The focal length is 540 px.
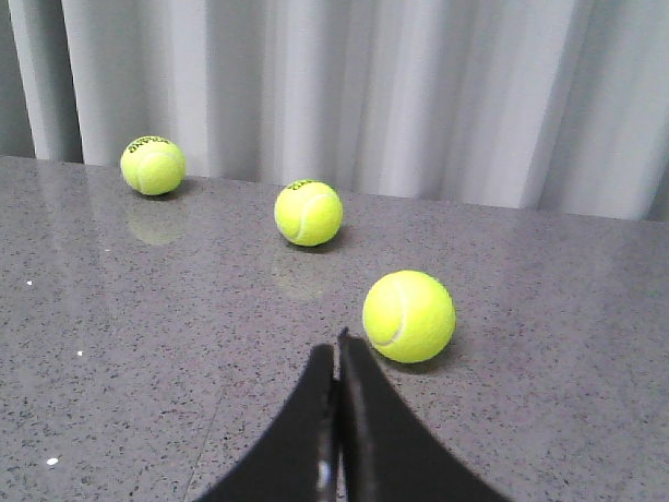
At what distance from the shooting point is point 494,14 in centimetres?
59.4

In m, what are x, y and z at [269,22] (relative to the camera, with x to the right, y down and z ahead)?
(-0.075, -0.263, 0.612)

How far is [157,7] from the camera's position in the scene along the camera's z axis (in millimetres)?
608

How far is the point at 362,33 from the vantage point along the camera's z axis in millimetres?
608

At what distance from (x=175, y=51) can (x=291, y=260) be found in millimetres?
297

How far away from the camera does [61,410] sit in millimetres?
339

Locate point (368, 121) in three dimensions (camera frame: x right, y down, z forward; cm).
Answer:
(4.2, -16.0, 66.1)

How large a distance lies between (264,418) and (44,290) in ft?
0.75

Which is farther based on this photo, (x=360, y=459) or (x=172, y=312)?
(x=172, y=312)

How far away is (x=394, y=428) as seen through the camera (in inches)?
3.15

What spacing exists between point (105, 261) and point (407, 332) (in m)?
0.29

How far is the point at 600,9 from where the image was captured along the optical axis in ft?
1.93

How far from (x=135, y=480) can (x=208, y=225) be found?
309 mm

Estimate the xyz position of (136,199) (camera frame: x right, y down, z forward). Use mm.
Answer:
(-224, -59, 609)

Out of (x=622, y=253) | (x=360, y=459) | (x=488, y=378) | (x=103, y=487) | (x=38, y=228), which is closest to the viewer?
(x=360, y=459)

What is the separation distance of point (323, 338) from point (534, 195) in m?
0.40

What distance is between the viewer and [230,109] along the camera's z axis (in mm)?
650

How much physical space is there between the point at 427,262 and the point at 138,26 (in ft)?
1.43

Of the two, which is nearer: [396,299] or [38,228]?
[396,299]

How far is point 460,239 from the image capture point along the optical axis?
592 millimetres

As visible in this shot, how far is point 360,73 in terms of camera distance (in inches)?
24.86

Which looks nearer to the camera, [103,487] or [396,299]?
[103,487]

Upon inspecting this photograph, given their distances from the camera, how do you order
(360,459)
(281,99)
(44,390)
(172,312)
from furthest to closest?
(281,99) → (172,312) → (44,390) → (360,459)
